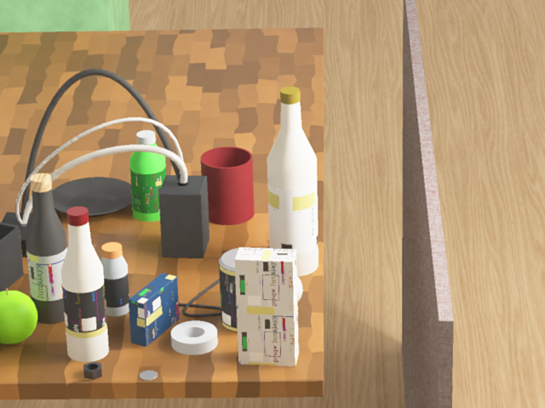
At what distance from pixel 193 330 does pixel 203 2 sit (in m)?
3.626

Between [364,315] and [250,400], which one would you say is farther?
[364,315]

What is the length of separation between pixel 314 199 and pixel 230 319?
25.4 centimetres

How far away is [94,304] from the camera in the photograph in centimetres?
283.3

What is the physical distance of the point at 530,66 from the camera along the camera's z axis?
5879mm

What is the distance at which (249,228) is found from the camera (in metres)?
3.245

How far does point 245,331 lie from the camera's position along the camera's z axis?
9.273ft

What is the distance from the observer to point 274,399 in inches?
166.39

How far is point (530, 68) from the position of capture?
586.7 cm

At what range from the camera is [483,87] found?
18.856 ft

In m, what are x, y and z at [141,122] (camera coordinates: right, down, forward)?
(-0.242, -0.150, 3.646)

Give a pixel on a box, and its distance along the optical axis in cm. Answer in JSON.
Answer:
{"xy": [153, 309], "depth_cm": 290.0}

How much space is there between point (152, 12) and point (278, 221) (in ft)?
11.180

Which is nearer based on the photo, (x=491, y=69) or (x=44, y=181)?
(x=44, y=181)

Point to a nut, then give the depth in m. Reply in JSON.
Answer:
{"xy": [92, 371], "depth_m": 2.820}

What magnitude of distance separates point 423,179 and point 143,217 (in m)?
0.471

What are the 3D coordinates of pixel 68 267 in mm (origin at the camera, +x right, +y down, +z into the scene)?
(-291, 91, 2813)

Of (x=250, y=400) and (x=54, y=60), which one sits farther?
(x=250, y=400)

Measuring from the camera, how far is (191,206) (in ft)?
10.208
